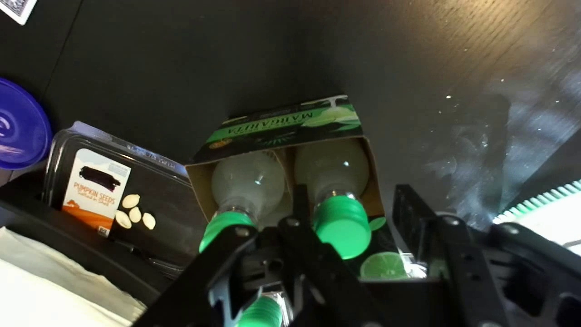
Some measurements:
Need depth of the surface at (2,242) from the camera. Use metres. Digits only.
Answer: 0.287
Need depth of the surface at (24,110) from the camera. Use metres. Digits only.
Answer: 0.296
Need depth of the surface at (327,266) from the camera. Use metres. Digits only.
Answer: 0.093
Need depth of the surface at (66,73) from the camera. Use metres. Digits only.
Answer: 0.289
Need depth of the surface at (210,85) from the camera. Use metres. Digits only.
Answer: 0.288
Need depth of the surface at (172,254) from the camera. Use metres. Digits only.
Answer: 0.353
